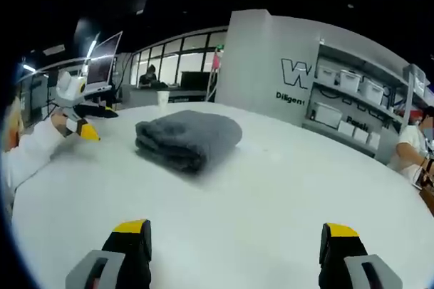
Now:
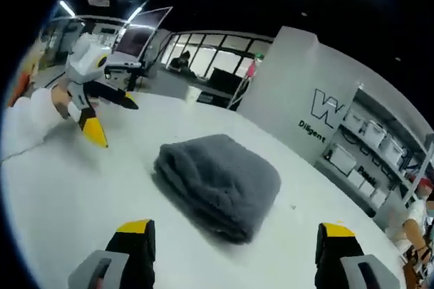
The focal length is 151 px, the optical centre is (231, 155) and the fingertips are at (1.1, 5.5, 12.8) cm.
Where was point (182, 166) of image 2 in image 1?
[151, 130]
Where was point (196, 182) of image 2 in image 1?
[162, 136]
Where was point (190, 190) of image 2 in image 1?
[160, 144]
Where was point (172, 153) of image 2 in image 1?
[144, 127]
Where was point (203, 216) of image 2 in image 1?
[172, 158]
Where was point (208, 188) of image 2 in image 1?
[170, 136]
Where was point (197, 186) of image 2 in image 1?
[164, 140]
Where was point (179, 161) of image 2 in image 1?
[149, 129]
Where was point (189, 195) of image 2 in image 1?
[160, 147]
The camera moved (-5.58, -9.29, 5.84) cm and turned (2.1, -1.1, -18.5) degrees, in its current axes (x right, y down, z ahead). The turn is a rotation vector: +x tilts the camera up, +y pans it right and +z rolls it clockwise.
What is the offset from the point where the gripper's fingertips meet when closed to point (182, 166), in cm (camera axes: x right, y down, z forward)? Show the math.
Match in image 1: (151, 130)
Lens distortion: too large to triangulate
Depth by eye ~ 19.1 cm
Right of the camera ~ -6.4 cm
Down from the camera ~ 1.4 cm
From the fingertips = (right, down, depth) - fingertips = (-6.4, 1.4, 19.1) - (1.1, 5.5, 12.8) = (-7.5, -4.1, 6.3) cm
Between the fingers? no
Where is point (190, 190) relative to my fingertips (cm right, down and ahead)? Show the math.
Match in image 1: (160, 144)
Lens distortion: too large to triangulate
Depth by eye ~ 18.4 cm
Right of the camera ~ -5.2 cm
Down from the camera ~ 4.4 cm
From the fingertips = (right, down, depth) - fingertips = (-5.2, 4.4, 18.4) - (1.1, 5.5, 12.8) = (-6.3, -1.1, 5.6) cm
Between the fingers? no
